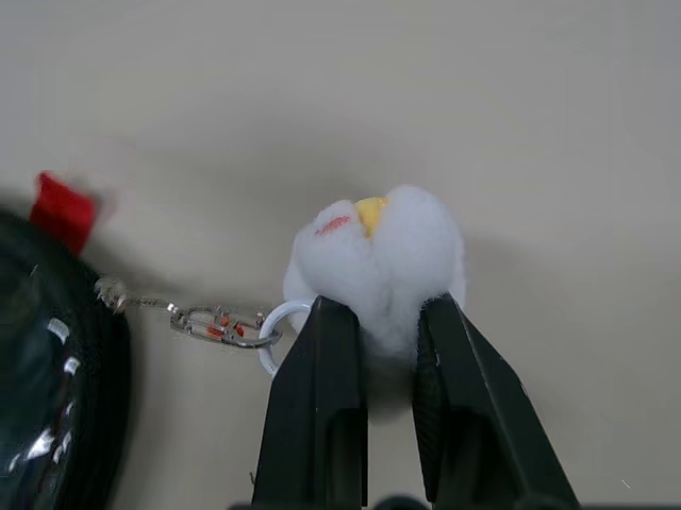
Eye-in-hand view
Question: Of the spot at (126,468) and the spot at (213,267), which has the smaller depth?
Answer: spot at (126,468)

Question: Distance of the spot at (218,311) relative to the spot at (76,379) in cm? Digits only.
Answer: 4.7

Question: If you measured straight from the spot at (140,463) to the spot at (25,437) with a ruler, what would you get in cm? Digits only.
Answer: 3.4

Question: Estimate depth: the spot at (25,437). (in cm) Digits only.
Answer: 12.4

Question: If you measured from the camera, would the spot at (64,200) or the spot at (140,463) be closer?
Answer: spot at (140,463)

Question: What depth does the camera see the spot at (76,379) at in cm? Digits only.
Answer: 12.6

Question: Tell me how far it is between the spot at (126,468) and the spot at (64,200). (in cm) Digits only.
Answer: 10.2

